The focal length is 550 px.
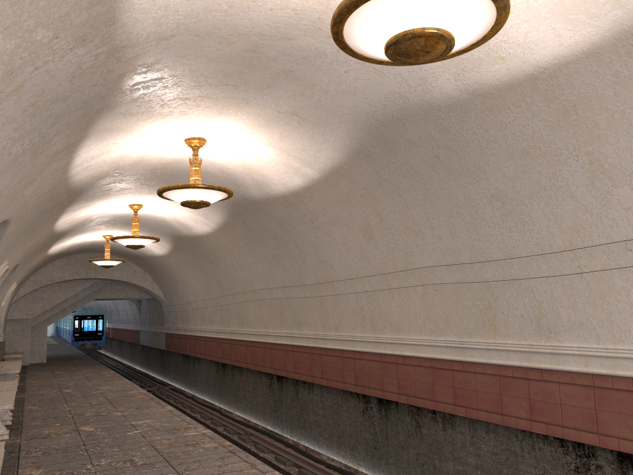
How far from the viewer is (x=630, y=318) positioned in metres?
4.91

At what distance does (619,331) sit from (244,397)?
10.5m

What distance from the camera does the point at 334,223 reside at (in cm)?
854

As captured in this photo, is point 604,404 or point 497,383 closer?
point 604,404

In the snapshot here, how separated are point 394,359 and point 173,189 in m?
3.99

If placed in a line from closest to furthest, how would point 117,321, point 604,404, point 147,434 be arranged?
point 604,404
point 147,434
point 117,321

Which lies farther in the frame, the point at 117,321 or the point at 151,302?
the point at 117,321

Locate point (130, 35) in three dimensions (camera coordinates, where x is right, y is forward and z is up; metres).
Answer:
(-1.31, 3.86, 1.42)

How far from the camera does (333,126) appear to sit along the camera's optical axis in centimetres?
644

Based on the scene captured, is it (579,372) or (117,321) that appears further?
(117,321)

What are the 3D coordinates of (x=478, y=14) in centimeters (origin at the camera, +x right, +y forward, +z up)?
(88, 296, 120)

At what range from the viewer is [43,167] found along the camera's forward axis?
580 centimetres

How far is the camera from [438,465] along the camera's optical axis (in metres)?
7.31

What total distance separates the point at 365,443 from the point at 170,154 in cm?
550

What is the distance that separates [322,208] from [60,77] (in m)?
5.09

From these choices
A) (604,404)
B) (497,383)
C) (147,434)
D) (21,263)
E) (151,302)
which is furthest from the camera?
(151,302)

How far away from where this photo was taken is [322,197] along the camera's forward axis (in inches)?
323

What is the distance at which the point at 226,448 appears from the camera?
22.2 feet

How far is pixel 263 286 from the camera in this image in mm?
12230

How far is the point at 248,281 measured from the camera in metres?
12.9

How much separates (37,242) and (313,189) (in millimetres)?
6633

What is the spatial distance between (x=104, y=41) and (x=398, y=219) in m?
4.50

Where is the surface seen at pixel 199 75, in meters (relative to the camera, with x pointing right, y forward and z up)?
(-1.14, 5.32, 1.57)
